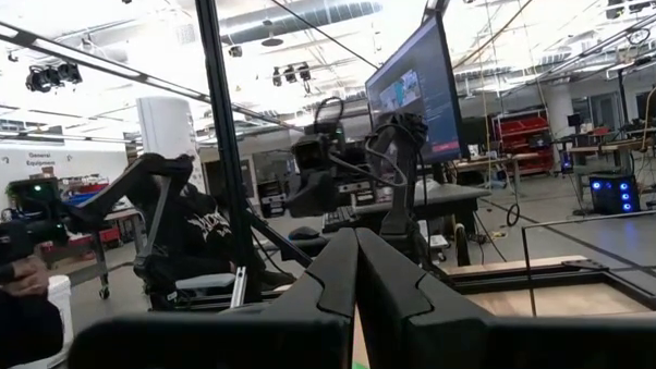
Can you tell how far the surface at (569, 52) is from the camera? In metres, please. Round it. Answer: 4.9 meters
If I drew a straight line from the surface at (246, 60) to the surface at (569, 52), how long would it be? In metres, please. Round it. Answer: 4.4 meters
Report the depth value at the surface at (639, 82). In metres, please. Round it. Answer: 4.8 meters
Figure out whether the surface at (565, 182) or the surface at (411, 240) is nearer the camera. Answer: the surface at (411, 240)
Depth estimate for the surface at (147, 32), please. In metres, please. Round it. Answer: 3.8 meters
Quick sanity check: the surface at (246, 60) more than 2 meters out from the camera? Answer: yes
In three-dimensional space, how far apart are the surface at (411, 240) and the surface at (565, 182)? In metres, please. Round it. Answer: 5.3 meters
